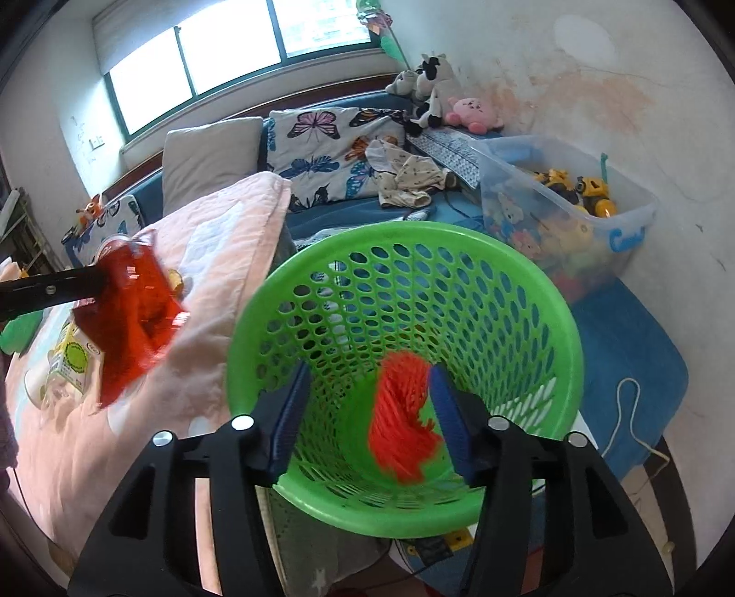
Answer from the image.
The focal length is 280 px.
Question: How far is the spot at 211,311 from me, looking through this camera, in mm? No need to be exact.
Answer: 252 mm

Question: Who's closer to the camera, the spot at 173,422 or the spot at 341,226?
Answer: The spot at 173,422

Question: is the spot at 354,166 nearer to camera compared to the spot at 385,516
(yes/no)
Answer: No

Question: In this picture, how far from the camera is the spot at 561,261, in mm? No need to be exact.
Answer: 476 mm

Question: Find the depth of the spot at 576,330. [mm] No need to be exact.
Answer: 171 mm

